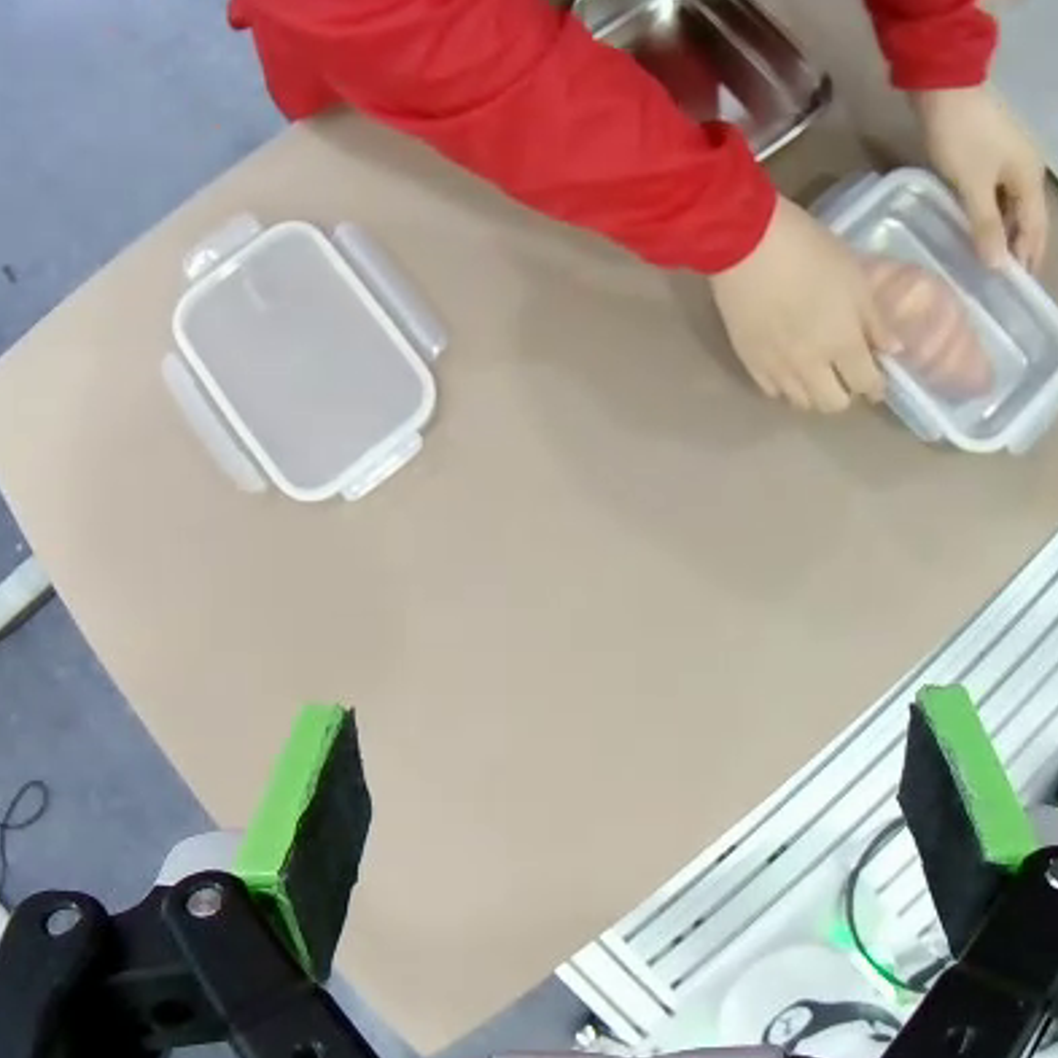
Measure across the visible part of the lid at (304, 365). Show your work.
Actual size ≈ 13.3 cm
Edges: (229, 422), (382, 307)
Size in pixels = sqrt((382 - 229)^2 + (422 - 307)^2) = 191 px
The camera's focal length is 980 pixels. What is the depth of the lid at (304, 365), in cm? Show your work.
Distance = focal length * actual size / size in pixels = 980 * 13.3 / 191 = 68.2 cm
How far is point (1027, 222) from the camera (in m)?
0.633
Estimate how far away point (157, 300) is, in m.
0.649
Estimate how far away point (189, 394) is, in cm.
63.4
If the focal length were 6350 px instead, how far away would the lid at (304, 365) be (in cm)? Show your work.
Distance = focal length * actual size / size in pixels = 6350 * 13.3 / 191 = 442.2 cm
